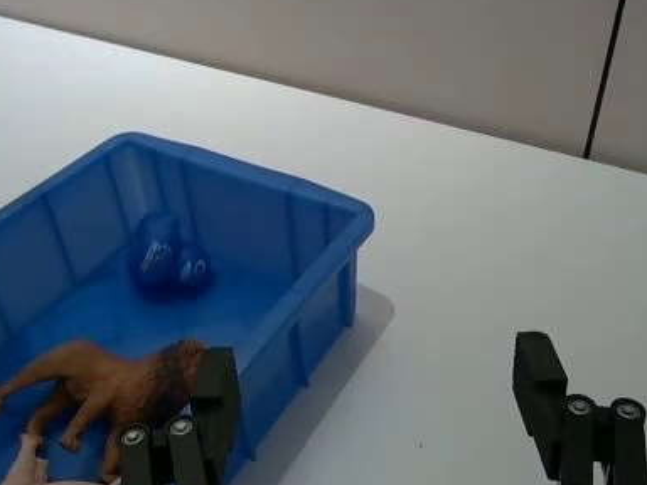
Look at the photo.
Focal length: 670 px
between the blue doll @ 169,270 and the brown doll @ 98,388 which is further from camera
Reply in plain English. Of the blue doll @ 169,270 and the brown doll @ 98,388, the camera is farther from the blue doll.
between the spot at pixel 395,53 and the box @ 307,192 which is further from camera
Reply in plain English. Of the spot at pixel 395,53 and the box @ 307,192, the camera is farther from the spot at pixel 395,53.
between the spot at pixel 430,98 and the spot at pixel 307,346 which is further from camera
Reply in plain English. Of the spot at pixel 430,98 and the spot at pixel 307,346, the camera is farther from the spot at pixel 430,98.
